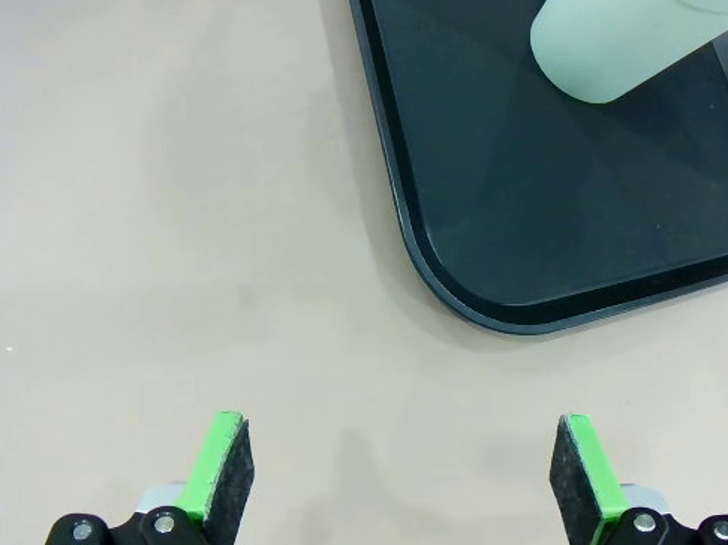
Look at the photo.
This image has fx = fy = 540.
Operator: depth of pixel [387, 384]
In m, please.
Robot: 0.244
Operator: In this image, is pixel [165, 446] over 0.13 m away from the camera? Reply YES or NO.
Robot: YES
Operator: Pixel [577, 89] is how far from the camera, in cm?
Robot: 26.3
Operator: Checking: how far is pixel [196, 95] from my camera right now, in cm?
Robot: 25.2
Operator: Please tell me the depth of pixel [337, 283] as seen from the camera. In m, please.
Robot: 0.248
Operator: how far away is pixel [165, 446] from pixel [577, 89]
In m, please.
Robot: 0.273
